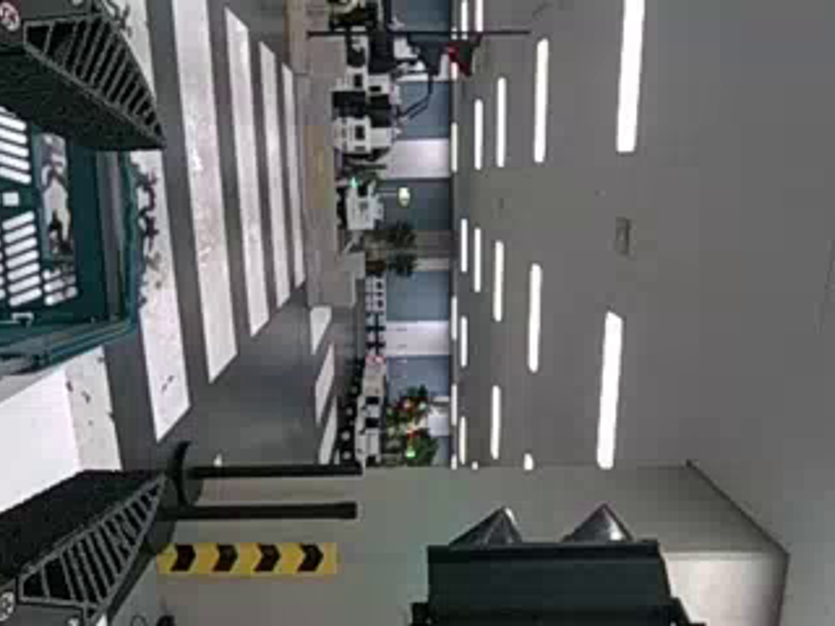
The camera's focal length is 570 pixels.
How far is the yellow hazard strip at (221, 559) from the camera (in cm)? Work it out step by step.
Real size ~ 78.5 cm
Endpoints: (157, 559), (337, 559)
Apparent size = 337 - 157 = 180 px
Depth = focal length * real size / apparent size = 570 * 78.5 / 180 = 248.6 cm
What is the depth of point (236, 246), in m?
3.735
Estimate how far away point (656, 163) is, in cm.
343.9
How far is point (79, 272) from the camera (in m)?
0.403
